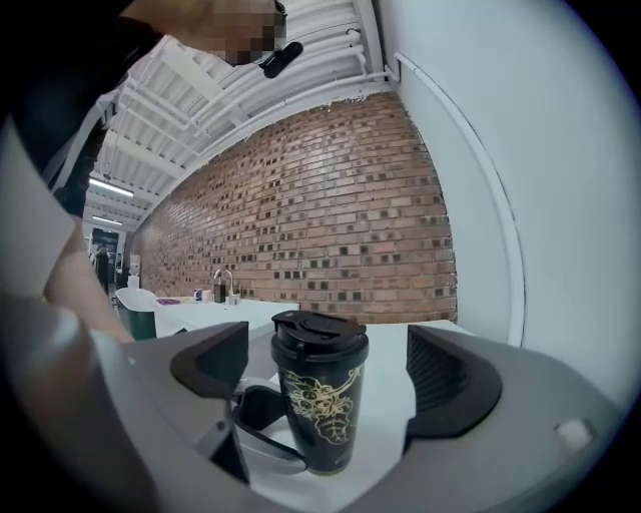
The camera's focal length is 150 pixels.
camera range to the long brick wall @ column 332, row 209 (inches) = 33.7
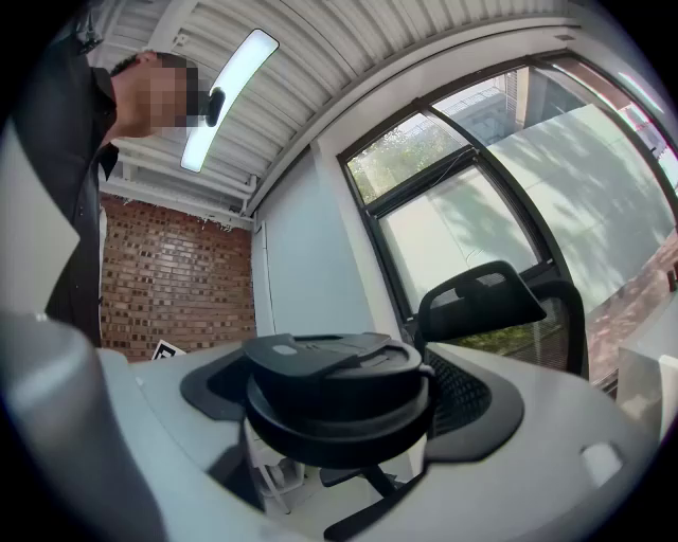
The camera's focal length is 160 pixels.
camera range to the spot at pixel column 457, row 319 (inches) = 14.8
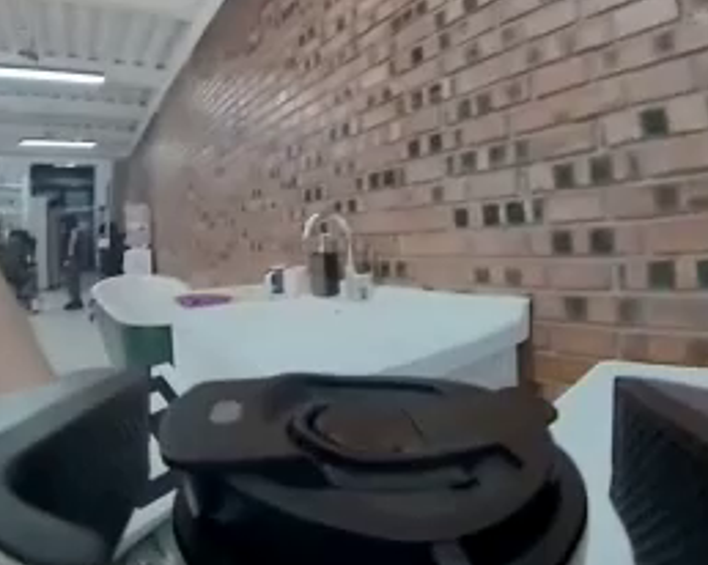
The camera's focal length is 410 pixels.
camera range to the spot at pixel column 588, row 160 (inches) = 24.5
